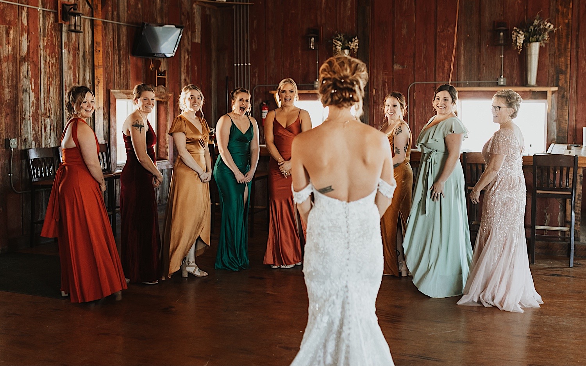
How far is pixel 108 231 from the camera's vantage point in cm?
451

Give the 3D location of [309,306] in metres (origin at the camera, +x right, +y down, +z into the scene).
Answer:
(0.08, 0.59, 2.83)

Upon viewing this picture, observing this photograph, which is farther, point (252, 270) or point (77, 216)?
point (252, 270)

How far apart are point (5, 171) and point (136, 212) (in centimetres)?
213

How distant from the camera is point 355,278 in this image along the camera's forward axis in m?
2.76

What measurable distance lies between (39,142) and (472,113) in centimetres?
585

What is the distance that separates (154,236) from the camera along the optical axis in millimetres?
4992

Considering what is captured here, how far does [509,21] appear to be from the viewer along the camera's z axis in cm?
843

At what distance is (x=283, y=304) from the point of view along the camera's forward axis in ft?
14.6

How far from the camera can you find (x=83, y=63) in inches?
280

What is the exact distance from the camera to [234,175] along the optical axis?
17.9ft

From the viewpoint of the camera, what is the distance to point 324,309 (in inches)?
109

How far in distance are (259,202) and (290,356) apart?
4.87m

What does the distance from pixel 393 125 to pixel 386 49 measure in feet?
13.6

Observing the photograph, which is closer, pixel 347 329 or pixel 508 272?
pixel 347 329

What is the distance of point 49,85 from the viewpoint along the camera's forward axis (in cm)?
663

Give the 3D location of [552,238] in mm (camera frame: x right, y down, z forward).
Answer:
(2664, 569, 6152)

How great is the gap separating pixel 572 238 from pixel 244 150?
3.20 meters

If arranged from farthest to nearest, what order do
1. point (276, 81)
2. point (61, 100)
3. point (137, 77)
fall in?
point (276, 81) → point (137, 77) → point (61, 100)

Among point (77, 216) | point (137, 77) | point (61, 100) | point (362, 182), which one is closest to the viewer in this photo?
point (362, 182)

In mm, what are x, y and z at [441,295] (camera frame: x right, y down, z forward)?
(1139, 867, 4605)

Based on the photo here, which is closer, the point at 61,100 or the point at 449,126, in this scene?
the point at 449,126

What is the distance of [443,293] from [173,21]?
595 centimetres
